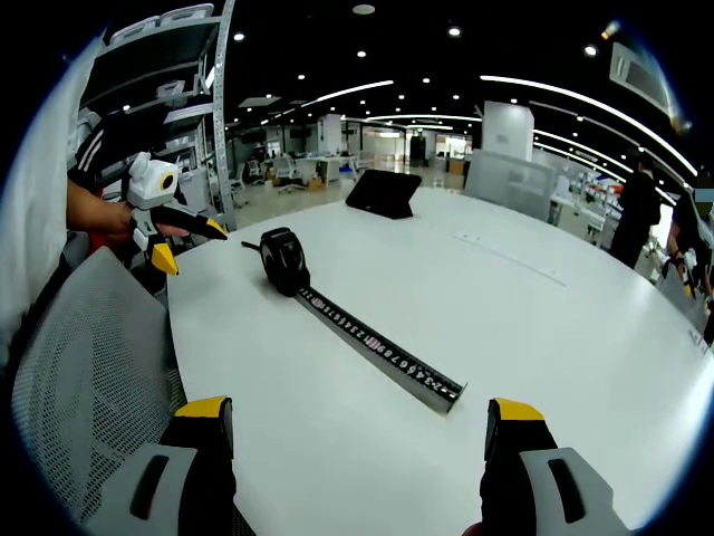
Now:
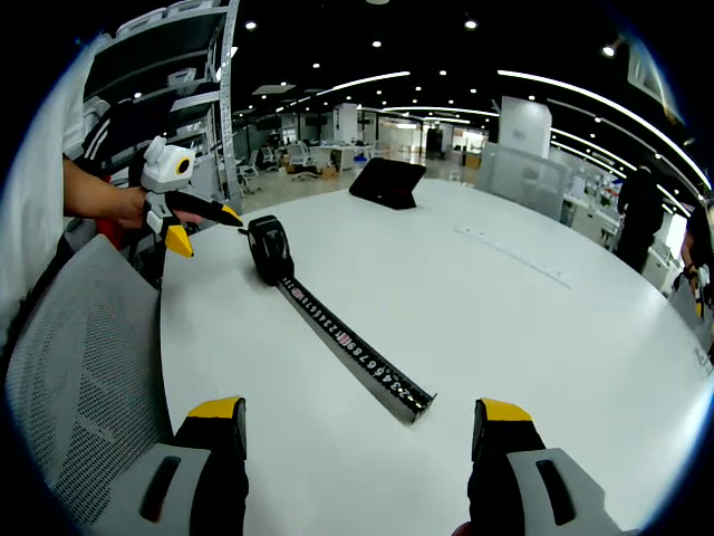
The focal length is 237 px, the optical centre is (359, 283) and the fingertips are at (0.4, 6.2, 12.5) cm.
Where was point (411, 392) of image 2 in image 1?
[443, 385]
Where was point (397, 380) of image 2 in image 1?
[429, 375]
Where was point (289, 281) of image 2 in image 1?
[307, 292]
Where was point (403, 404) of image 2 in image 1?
[438, 396]
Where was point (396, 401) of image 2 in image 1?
[432, 394]
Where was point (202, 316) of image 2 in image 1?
[214, 327]
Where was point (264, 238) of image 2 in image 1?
[282, 250]
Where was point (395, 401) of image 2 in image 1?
[430, 394]
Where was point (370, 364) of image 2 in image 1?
[402, 364]
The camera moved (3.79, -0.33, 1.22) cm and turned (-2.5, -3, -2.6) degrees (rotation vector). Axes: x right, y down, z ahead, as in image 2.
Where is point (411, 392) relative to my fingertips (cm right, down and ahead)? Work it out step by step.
Same point in image 1: (443, 385)
Lens distortion: too large to triangulate
Estimated depth ~ 17.2 cm
Right of the camera ~ 4.1 cm
Down from the camera ~ 8.7 cm
From the fingertips = (right, down, depth) - fingertips = (4.1, 8.7, 17.2) - (0.4, 6.2, 12.5) = (3.7, 2.5, 4.7) cm
Would the fingertips close on that exact spot? no
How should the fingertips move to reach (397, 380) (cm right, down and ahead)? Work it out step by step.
Same point in image 1: (429, 375)
Lens distortion: too large to triangulate
Estimated depth ~ 18.3 cm
Right of the camera ~ 3.1 cm
Down from the camera ~ 8.0 cm
From the fingertips = (right, down, depth) - fingertips = (3.1, 8.0, 18.3) - (0.4, 6.2, 12.5) = (2.7, 1.8, 5.8) cm
Would the fingertips close on that exact spot? no
